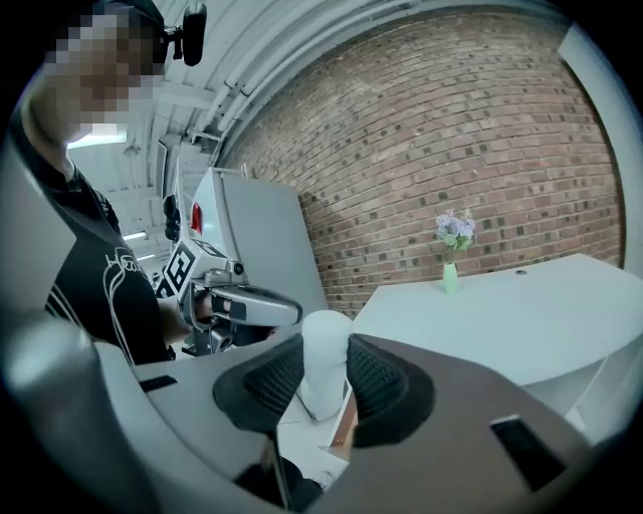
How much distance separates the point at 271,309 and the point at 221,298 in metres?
0.068

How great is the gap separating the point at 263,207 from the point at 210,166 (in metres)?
1.787

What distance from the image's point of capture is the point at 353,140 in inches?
31.22

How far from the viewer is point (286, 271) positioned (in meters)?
0.835

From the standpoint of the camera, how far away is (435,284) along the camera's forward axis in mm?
668

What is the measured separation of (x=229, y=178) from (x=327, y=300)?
104.7cm

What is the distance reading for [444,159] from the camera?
0.564 m

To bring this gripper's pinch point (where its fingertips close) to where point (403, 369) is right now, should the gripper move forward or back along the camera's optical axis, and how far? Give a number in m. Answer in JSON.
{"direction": "back", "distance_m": 0.051}

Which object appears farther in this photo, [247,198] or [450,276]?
[247,198]

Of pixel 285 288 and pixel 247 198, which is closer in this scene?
pixel 247 198

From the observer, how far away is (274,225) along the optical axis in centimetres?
82.2

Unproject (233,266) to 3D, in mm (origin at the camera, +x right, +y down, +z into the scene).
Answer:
(-131, 14, 202)

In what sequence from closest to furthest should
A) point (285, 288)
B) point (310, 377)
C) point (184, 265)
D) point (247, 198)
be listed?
point (310, 377) → point (184, 265) → point (247, 198) → point (285, 288)

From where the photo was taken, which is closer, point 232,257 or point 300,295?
point 232,257

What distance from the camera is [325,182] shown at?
968 millimetres

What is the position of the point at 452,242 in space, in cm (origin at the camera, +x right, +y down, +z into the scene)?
(49.6, -5.6, 47.4)

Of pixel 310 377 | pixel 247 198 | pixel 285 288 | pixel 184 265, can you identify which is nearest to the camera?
pixel 310 377

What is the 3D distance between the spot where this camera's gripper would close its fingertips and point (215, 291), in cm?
13.1

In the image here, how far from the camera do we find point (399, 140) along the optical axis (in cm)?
65.7

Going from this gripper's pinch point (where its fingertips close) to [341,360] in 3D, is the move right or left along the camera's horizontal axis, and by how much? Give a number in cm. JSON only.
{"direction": "right", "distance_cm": 2.1}

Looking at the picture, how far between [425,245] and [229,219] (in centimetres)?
98.2

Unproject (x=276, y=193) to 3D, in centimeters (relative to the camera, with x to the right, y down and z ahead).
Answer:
(-28.5, -39.5, 87.3)

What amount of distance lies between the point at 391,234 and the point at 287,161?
98.6 cm

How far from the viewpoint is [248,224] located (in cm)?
68.2

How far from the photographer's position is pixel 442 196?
620 mm

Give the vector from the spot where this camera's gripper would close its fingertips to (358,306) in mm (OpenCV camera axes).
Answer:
(259, 302, 927)

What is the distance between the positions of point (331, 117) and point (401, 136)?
0.506 metres
